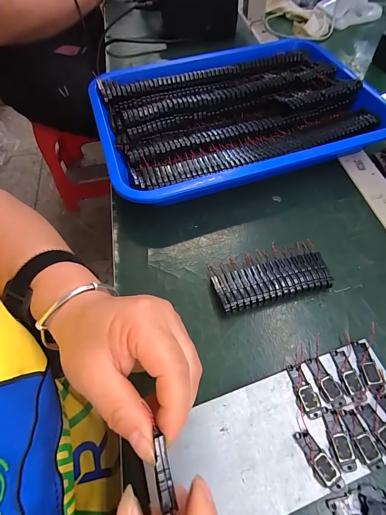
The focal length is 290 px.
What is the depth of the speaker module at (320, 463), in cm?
20.6
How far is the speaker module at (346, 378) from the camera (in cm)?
23.4
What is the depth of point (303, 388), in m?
0.23
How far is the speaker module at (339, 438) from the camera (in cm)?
21.0
